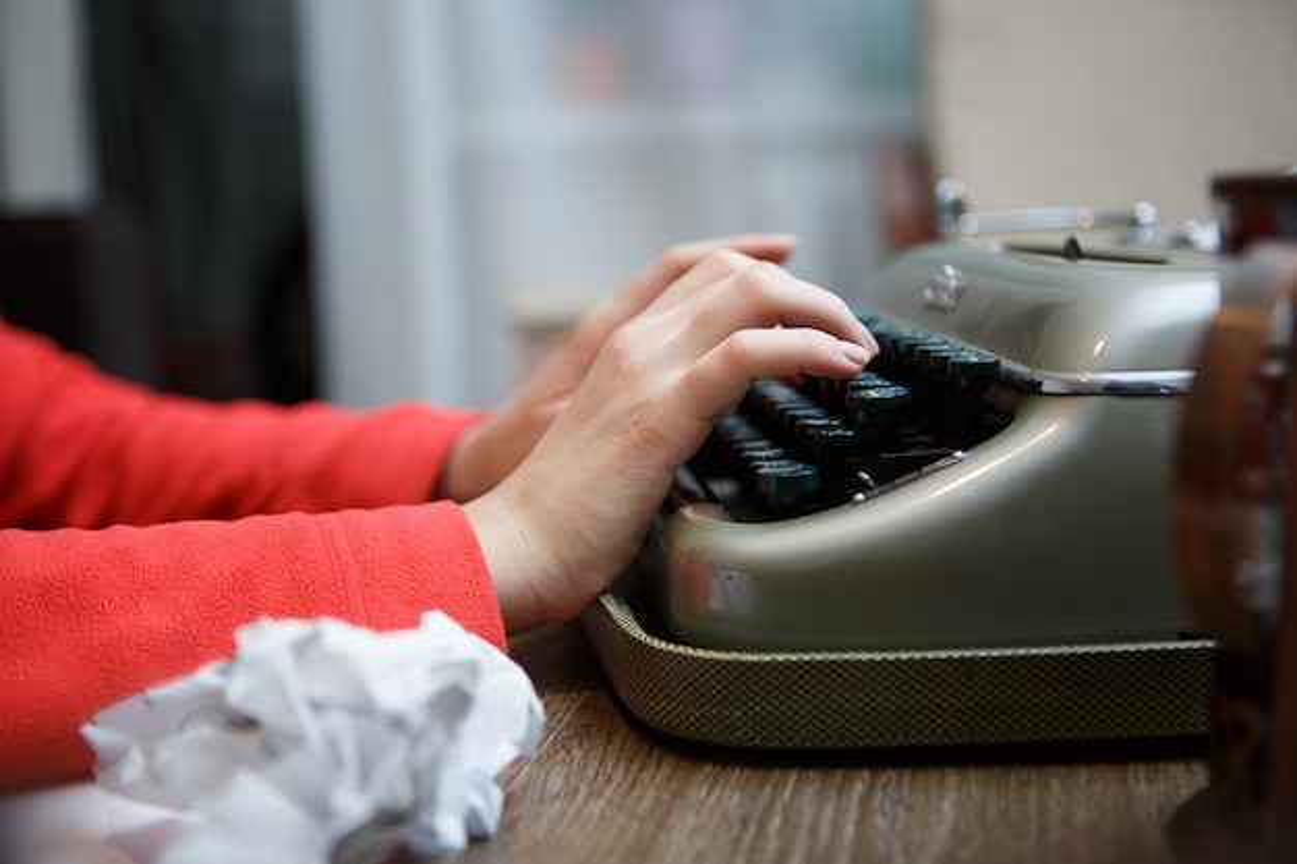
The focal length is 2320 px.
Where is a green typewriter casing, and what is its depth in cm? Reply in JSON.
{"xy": [952, 539], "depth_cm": 72.4}
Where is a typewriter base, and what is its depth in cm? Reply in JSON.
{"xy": [900, 690], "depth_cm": 70.9}
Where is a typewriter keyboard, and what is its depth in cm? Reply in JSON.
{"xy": [852, 429], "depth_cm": 78.1}
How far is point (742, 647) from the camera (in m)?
0.726
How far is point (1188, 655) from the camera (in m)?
0.707
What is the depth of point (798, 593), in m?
0.723
